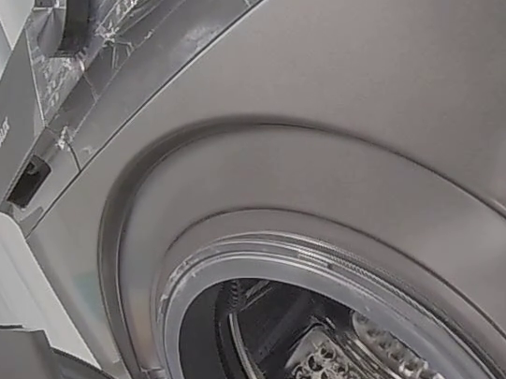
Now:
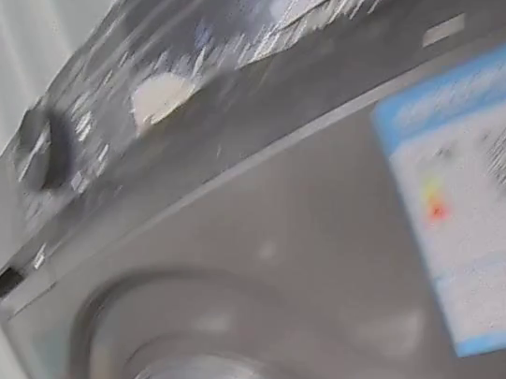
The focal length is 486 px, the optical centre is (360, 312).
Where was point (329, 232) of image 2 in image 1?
[425, 39]
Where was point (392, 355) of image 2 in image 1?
[503, 202]
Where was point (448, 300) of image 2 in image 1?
out of view
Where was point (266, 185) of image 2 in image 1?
out of view
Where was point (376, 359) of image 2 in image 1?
[481, 211]
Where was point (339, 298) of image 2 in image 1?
[435, 129]
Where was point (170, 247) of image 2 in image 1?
[216, 95]
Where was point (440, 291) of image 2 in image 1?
out of view
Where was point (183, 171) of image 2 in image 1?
out of view
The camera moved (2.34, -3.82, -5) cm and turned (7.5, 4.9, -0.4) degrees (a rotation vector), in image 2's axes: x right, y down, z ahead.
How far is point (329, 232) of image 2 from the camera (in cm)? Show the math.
Same point in image 1: (425, 39)
Lens distortion: too large to triangulate
Estimated depth ≈ 21.9 cm
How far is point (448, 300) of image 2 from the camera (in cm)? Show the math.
Same point in image 1: out of view, so can't triangulate
Estimated depth ≈ 20.7 cm
